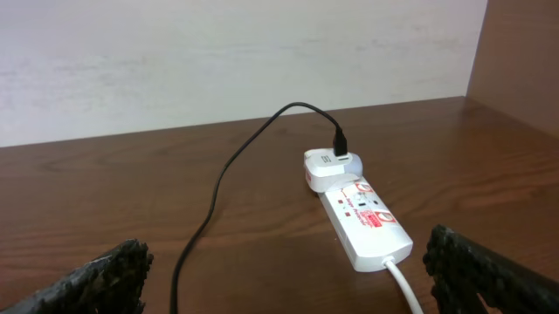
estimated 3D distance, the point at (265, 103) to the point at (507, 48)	50 cm
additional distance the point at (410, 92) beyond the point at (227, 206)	28 cm
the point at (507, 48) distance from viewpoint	56 cm
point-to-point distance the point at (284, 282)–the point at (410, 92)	56 cm
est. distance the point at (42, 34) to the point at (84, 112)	15 cm
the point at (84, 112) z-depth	56 cm
